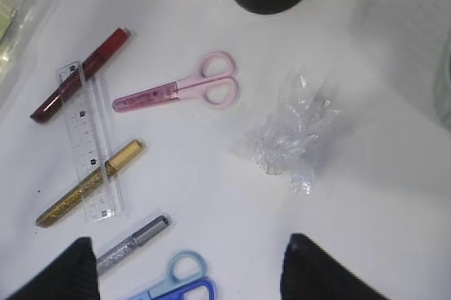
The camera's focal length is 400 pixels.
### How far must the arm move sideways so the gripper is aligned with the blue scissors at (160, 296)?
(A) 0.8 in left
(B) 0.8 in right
(A)

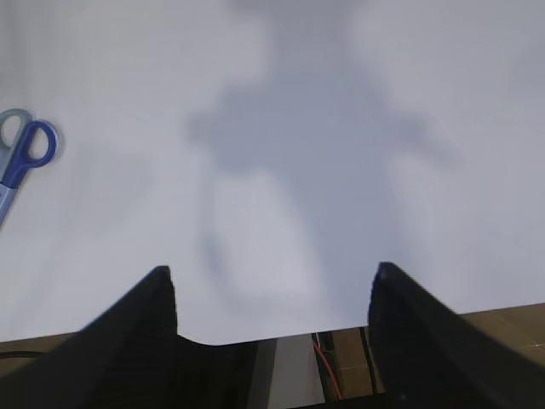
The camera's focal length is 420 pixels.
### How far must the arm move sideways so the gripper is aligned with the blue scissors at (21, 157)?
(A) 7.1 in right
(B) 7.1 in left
(B)

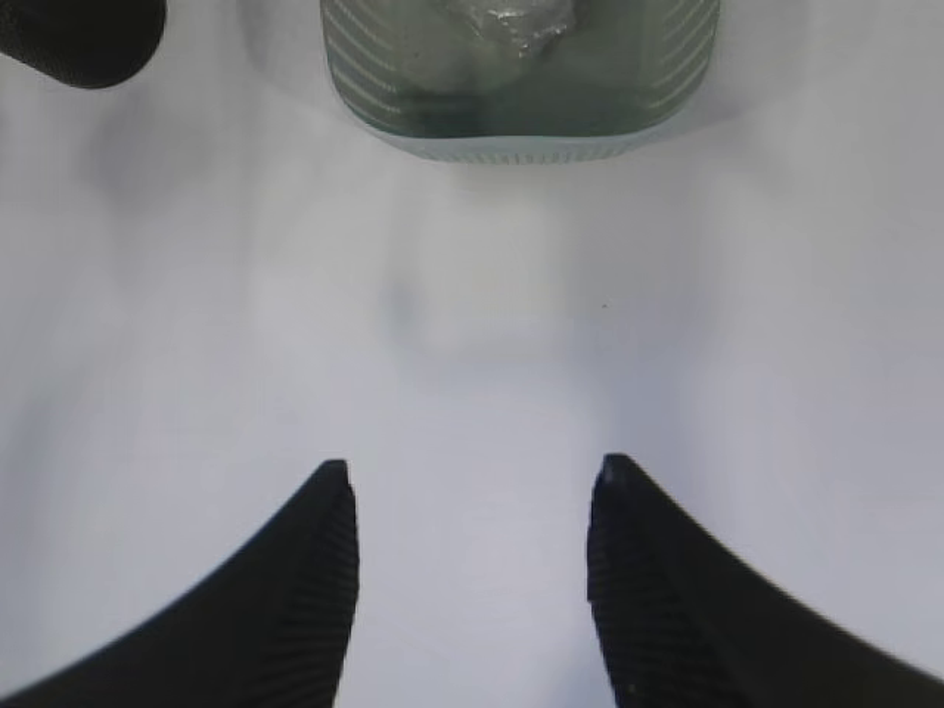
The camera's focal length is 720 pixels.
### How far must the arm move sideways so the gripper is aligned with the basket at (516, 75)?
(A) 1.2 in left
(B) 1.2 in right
(B)

